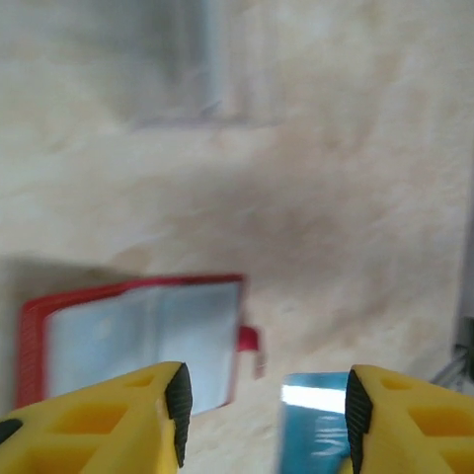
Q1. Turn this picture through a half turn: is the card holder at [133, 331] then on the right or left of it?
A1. Right.

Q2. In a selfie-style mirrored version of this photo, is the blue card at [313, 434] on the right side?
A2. No.

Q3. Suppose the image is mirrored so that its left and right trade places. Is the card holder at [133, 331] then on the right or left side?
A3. Right.

